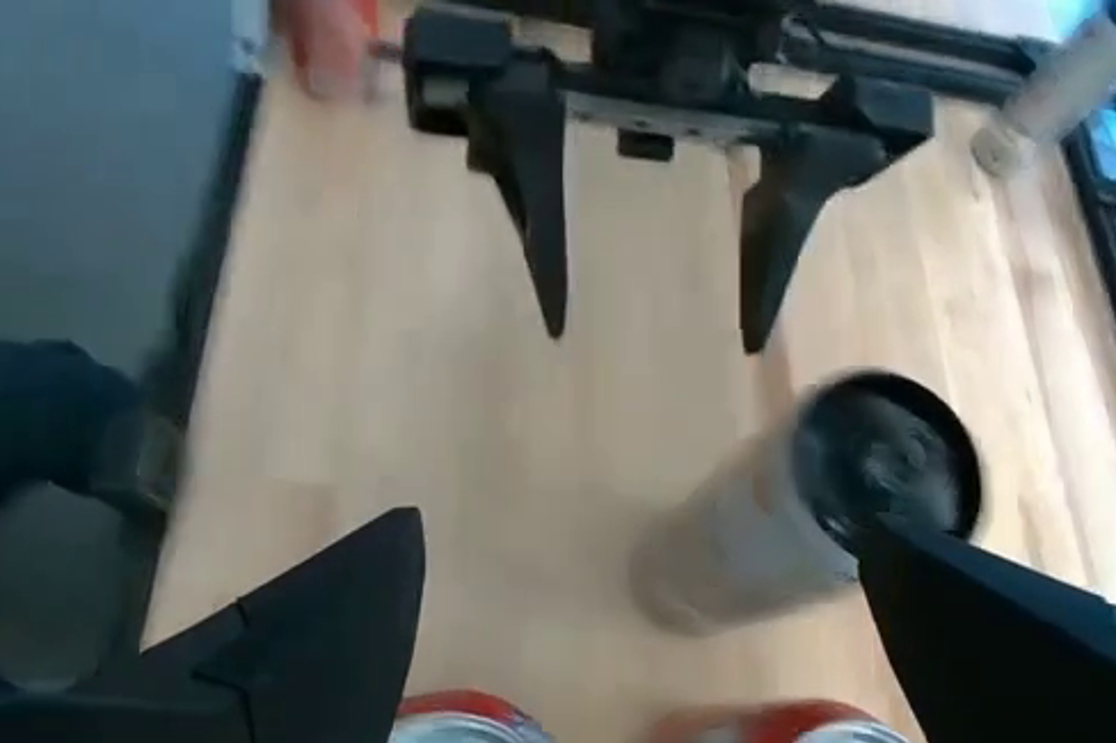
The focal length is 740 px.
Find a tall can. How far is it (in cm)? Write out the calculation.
Position in the image: (1089, 67)
Edges: (1045, 61), (1092, 108)
Span in pixels = √((1092 - 1045)² + (108 - 61)²) = 66 px
Actual span ≈ 5.5 cm
Distance = focal length × actual span / span in pixels = 740 × 5.5 / 66 = 61.7 cm
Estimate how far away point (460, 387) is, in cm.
49.8
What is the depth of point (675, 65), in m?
0.251
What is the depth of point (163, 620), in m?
0.407
